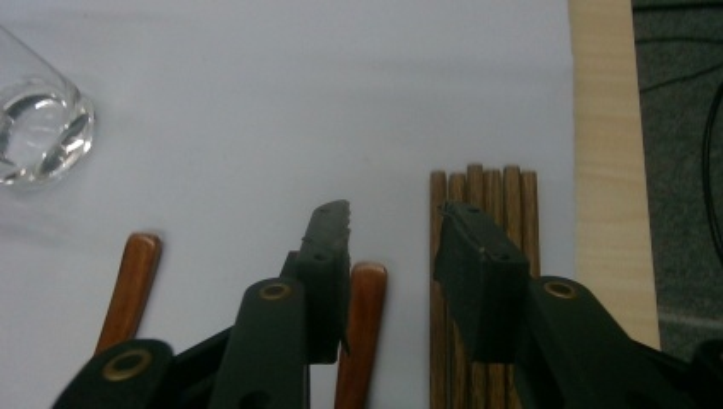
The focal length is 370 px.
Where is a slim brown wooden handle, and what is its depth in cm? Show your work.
Location: (142, 253)
Opposite edges: (114, 291), (145, 300)
Size in the image = sqrt((145 - 114)^2 + (300 - 291)^2) = 32 px
Real size ≈ 1.5 cm
Depth = focal length * real size / size in the image = 370 * 1.5 / 32 = 17.3 cm
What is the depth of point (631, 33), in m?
0.202
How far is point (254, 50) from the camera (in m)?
0.207
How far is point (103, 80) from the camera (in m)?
0.214
